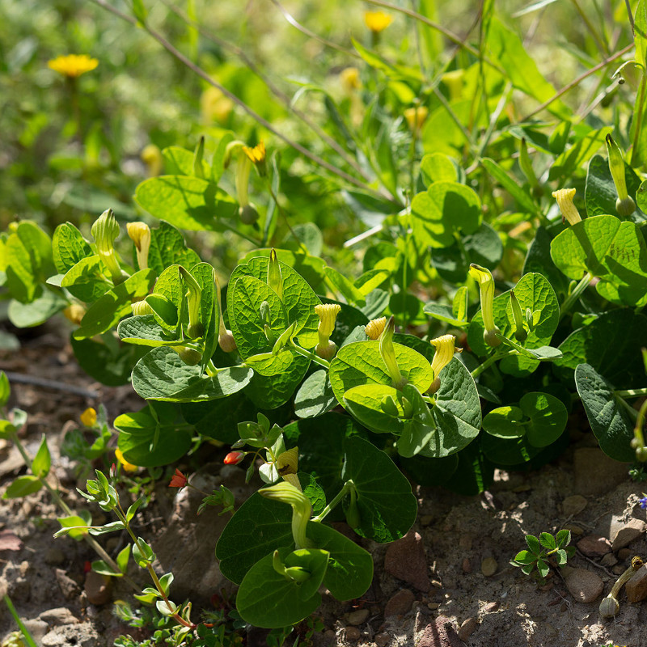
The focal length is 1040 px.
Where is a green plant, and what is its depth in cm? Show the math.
Location: (544, 554)
Endpoints: (513, 565), (571, 539)
Size in the image = √((571 − 513)² + (565 − 539)²) = 64 px
True size ≈ 3.3 cm
Distance from the camera = focal length × true size / size in the image = 1040 × 3.3 / 64 = 53.6 cm
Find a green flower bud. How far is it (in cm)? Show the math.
Location: (295, 502)
Endpoints: (282, 477), (310, 547)
Size in the image = √((310 − 282)² + (547 − 477)²) = 75 px
True size ≈ 3.5 cm
Distance from the camera = focal length × true size / size in the image = 1040 × 3.5 / 75 = 48.5 cm
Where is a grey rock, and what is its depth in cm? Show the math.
Location: (408, 560)
Endpoints: (399, 539), (423, 592)
Size in the image = √((423 − 399)² + (592 − 539)²) = 58 px
True size ≈ 3.2 cm
Distance from the camera = focal length × true size / size in the image = 1040 × 3.2 / 58 = 57.4 cm
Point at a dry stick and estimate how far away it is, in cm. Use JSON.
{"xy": [20, 379], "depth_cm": 73.2}
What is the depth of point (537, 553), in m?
0.544
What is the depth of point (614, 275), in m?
0.558
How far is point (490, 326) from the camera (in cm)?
53.7
